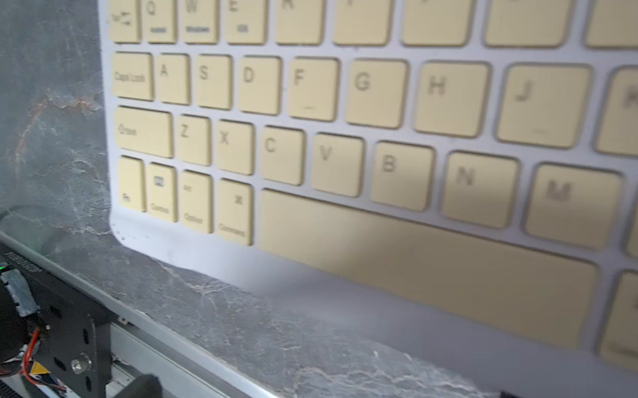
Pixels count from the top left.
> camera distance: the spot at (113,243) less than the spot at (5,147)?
yes
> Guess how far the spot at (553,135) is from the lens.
Maybe 64 mm.
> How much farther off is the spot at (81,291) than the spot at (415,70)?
The gap is 160 mm.
